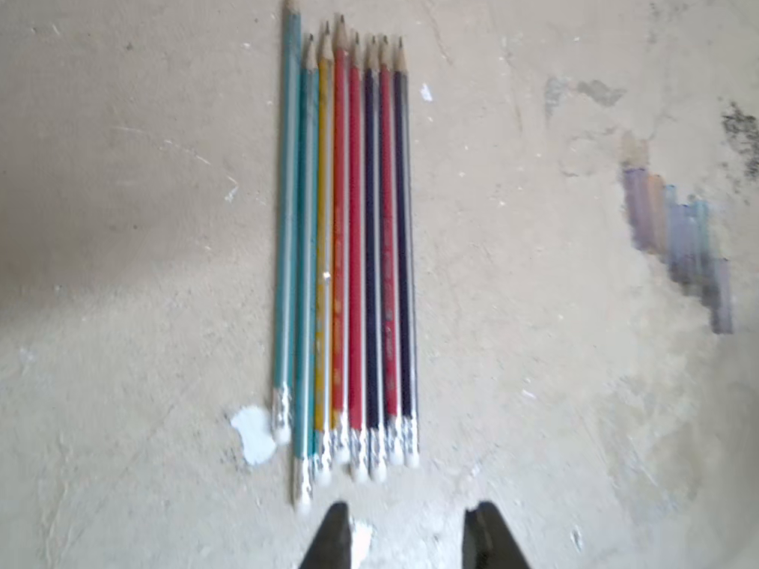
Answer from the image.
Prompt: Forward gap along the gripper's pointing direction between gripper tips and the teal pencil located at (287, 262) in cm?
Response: 12.1 centimeters

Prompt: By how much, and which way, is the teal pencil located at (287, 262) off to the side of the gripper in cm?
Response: 5.1 centimeters to the left

